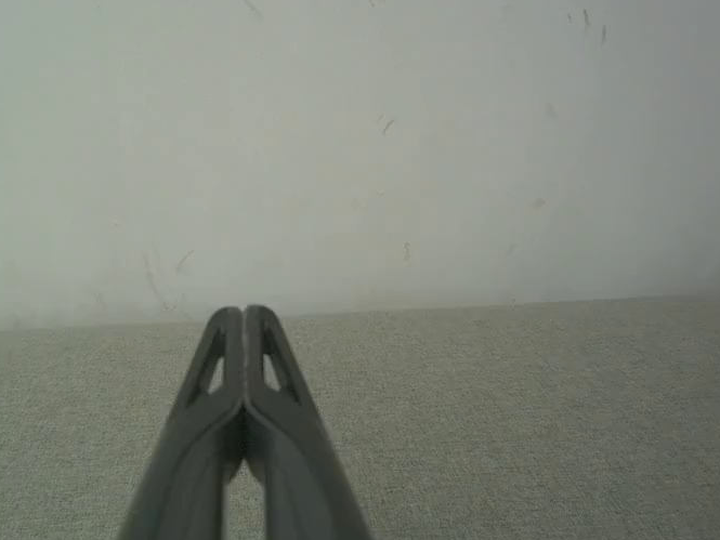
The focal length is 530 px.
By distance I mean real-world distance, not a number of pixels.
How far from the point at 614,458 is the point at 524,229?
31.5 centimetres

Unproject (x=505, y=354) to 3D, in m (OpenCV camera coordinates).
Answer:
(0.096, 0.058, 0.389)

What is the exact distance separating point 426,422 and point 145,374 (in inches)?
7.35

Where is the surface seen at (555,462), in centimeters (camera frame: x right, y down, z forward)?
(9.8, 9.8, 29.5)

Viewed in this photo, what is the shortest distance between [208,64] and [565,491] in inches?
15.48

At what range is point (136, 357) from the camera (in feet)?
1.228

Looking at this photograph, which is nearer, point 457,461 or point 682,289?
point 457,461

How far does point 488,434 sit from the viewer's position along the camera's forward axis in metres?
0.312

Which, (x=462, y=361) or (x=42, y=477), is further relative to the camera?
(x=462, y=361)

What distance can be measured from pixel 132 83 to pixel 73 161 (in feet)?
0.319

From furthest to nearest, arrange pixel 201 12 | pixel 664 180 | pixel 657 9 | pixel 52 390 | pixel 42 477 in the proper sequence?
pixel 664 180, pixel 657 9, pixel 201 12, pixel 52 390, pixel 42 477

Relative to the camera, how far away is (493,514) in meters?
0.264

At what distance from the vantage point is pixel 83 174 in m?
0.466

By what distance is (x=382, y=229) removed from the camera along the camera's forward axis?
553 mm

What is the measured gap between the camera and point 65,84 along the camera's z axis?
421 mm

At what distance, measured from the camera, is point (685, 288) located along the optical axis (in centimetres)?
65.4

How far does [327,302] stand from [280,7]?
0.303 m

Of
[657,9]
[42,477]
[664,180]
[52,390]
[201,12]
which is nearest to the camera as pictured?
[42,477]

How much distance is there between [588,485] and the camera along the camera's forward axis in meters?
0.282

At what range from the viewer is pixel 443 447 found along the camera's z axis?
0.300 meters

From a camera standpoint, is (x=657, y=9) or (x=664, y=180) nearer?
(x=657, y=9)

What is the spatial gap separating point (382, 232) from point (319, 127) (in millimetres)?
130

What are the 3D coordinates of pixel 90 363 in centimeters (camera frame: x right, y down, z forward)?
(-19.5, 6.9, 36.4)
